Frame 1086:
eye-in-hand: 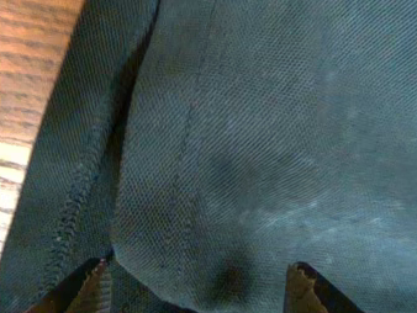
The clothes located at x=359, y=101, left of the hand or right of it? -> Right
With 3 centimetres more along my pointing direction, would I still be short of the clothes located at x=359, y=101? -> Yes
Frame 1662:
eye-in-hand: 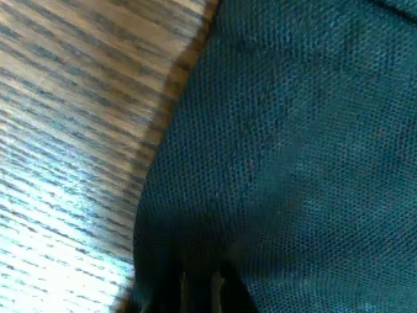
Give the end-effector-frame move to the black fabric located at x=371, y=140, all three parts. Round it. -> 4 centimetres to the right; 3 centimetres up; 1 centimetre forward
